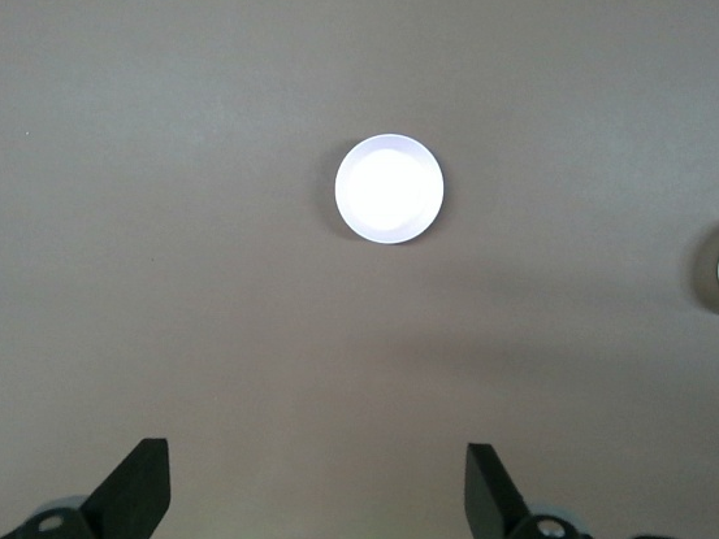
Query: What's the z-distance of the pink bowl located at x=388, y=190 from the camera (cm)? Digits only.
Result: 60.7
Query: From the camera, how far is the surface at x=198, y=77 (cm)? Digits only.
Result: 58.8
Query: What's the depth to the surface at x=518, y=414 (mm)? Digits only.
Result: 651
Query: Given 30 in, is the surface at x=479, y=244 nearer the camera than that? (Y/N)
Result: Y
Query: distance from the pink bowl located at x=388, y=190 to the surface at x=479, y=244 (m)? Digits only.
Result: 0.130
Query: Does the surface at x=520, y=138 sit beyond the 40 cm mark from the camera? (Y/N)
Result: Y
